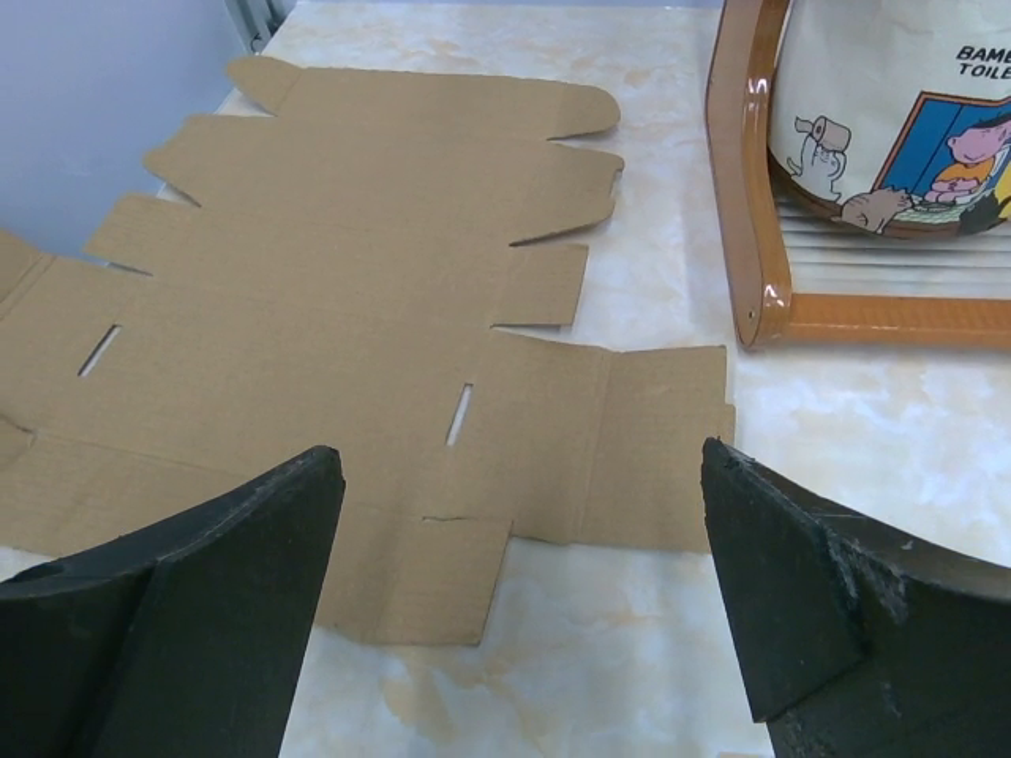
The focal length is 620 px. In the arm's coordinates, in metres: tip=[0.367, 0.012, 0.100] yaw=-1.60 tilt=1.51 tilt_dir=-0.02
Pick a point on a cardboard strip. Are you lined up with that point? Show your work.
Cardboard strip: at (511, 106)
Going straight down, the gripper lands at: (530, 580)
Gap right in the image ≈ -0.010 m
Gap up in the image ≈ 0.278 m
Image right, in the arm's axes = (cos(yaw), sin(yaw)) = (cos(-1.60), sin(-1.60)) = (-0.029, -1.000)
Image up, in the arm's axes = (-sin(yaw), cos(yaw)) = (1.000, -0.029)
Move = gap right · image right + gap up · image up = -0.010 · (-0.029, -1.000) + 0.278 · (1.000, -0.029) = (0.278, 0.002) m
New position = tip + move = (0.367, 0.012) + (0.278, 0.002) = (0.645, 0.014) m
Distance to move = √(0.278² + 0.002²) = 0.278 m
Lined up (within 0.02 m)? 0.278 ≥ 0.02, so no
